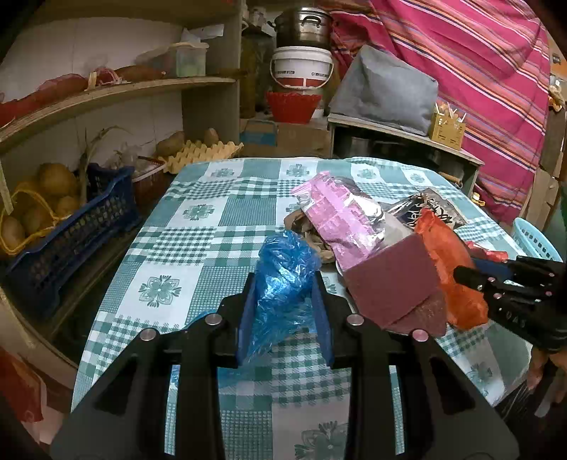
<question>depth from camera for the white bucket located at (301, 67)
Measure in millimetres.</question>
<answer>817 mm.</answer>
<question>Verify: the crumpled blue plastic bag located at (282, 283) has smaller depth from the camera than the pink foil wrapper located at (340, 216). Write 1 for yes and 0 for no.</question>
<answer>1</answer>
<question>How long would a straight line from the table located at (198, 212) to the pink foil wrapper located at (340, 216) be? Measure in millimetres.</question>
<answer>215 mm.</answer>
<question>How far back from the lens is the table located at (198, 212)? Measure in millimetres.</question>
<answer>319 mm.</answer>
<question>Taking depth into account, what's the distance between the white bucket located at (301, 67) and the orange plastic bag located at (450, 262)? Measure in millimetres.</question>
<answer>1002 mm.</answer>
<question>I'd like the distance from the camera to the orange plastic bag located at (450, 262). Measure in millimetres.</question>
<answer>178 mm.</answer>
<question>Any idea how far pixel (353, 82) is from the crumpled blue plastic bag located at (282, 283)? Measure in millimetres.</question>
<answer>1065 mm.</answer>
